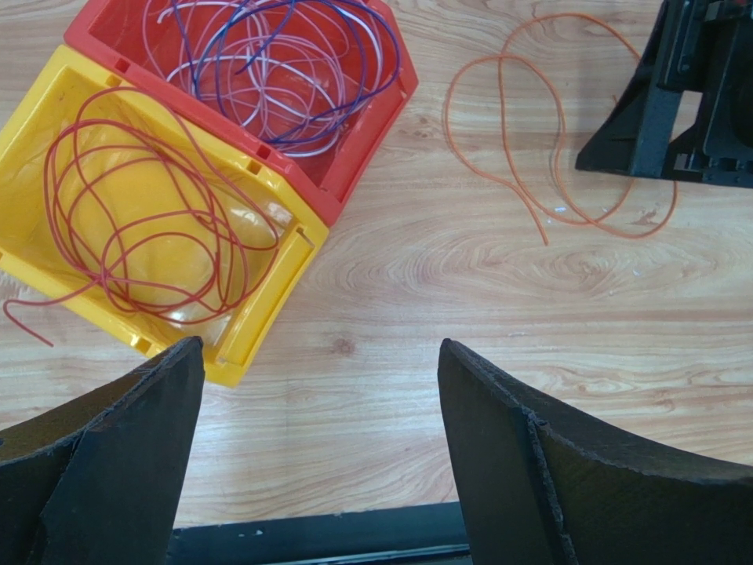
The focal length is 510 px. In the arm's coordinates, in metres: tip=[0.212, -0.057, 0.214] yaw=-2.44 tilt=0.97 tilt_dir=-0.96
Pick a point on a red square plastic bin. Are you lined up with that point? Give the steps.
Red square plastic bin: pixel (105, 34)
Going straight down, the gripper lands at: (283, 339)
Gap right in the picture ≈ -0.108 m
Gap up in the picture ≈ 0.171 m
Picture right, in the arm's axes = (cos(yaw), sin(yaw)) = (cos(-2.44), sin(-2.44)) = (-0.764, -0.645)
Picture up, in the arm's axes = (-sin(yaw), cos(yaw)) = (0.645, -0.764)
Move = gap right * picture right + gap up * picture up = -0.108 * (-0.764, -0.645) + 0.171 * (0.645, -0.764) = (0.193, -0.061) m
New position = tip + move = (0.212, -0.057) + (0.193, -0.061) = (0.405, -0.118) m
Length of the move = sqrt(0.193^2 + (-0.061)^2) = 0.202 m
Lined up (within 0.02 m)? 0.202 >= 0.02, so no
